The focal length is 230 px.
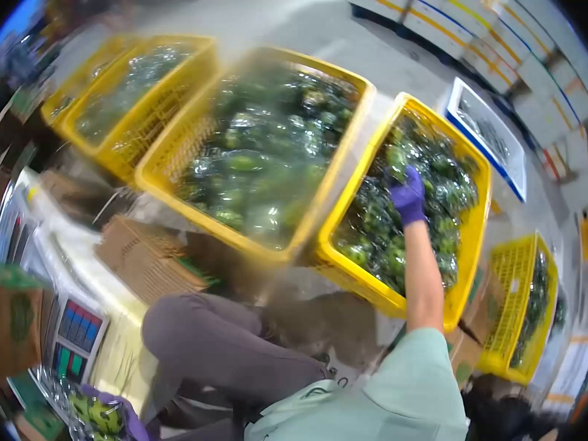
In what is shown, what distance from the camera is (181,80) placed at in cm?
58.8

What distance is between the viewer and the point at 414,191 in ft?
1.476

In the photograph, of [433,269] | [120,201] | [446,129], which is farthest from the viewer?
[120,201]

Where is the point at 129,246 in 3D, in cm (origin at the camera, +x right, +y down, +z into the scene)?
(-39.0, 6.0, 43.0)

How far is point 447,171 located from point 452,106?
26.7 centimetres

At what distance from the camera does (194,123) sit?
0.551m

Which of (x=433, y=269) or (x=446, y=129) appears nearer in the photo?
(x=433, y=269)

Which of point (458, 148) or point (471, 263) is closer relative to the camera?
point (471, 263)

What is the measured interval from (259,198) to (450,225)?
573 mm

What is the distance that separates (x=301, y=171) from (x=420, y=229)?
0.991 feet

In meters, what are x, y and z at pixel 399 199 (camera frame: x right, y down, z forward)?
(0.243, -0.049, 0.480)

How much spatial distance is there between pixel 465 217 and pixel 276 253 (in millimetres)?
600

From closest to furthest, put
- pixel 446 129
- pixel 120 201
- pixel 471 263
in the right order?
pixel 471 263 → pixel 446 129 → pixel 120 201

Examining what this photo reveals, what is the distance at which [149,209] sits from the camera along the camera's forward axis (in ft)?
2.280

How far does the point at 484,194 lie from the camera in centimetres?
53.7

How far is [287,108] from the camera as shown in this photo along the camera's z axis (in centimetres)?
62.5

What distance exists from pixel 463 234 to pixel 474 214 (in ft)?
0.290

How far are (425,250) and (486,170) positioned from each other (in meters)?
0.509

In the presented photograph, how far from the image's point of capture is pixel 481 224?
50.0cm

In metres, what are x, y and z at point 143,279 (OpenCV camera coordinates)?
(-0.339, 0.133, 0.418)

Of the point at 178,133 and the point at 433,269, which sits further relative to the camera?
the point at 178,133

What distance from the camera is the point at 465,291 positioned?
425 millimetres

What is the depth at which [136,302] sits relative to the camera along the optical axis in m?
0.369
